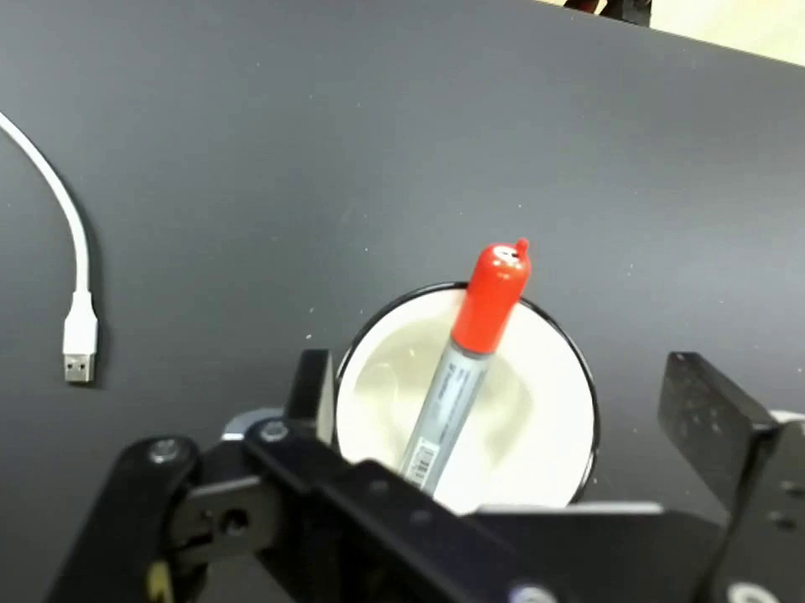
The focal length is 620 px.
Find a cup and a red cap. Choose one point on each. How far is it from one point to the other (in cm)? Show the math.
Cup: at (521, 461), depth ≈ 20.1 cm
Red cap: at (503, 266), depth ≈ 17.8 cm
Offset across the image ≈ 6.3 cm
Depth offset = 20.1 − 17.8 = 2.3 cm
Total distance = √(offset across the image² + depth offset²) = √(6.3² + 2.3²) = 6.7 cm
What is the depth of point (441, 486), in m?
0.205
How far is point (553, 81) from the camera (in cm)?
33.9
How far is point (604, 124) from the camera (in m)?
0.339
